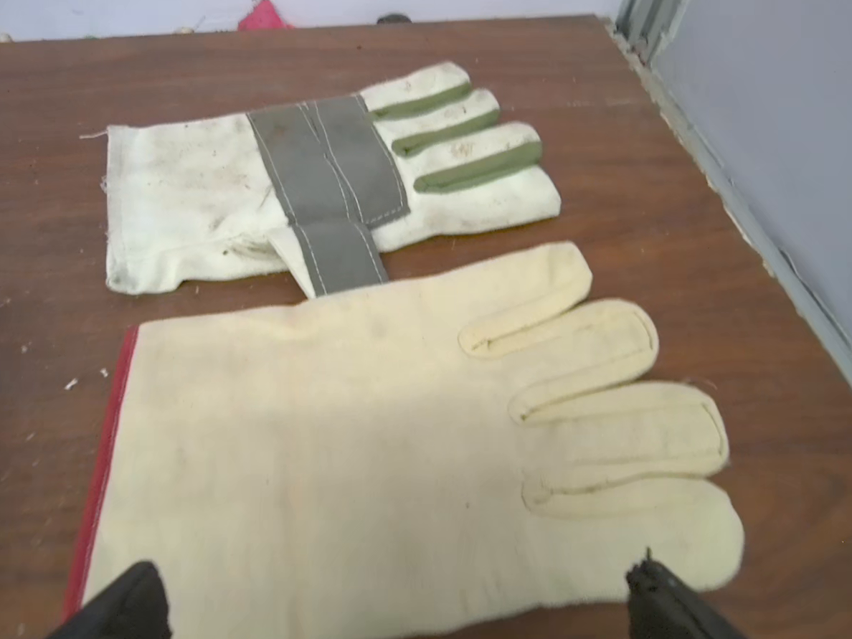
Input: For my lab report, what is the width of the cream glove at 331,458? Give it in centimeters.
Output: 13.5 cm
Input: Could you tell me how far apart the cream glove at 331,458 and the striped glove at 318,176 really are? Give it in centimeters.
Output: 16.3 cm
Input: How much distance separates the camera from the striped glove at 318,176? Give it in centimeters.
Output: 28.6 cm
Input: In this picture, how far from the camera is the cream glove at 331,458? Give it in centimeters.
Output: 18.9 cm
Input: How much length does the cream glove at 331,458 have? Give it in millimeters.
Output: 249 mm
